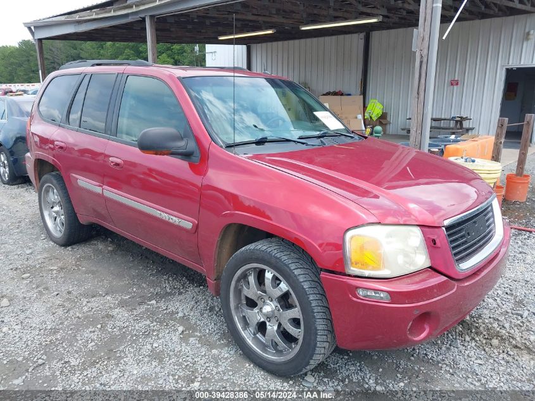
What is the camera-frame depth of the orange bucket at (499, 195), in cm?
567.2
